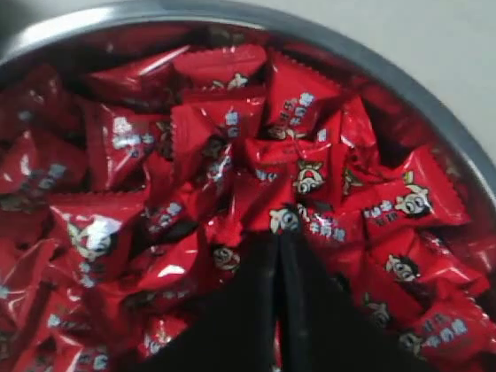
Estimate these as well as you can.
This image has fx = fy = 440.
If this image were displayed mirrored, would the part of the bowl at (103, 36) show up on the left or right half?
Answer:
right
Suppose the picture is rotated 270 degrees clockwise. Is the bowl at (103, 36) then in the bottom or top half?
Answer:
bottom
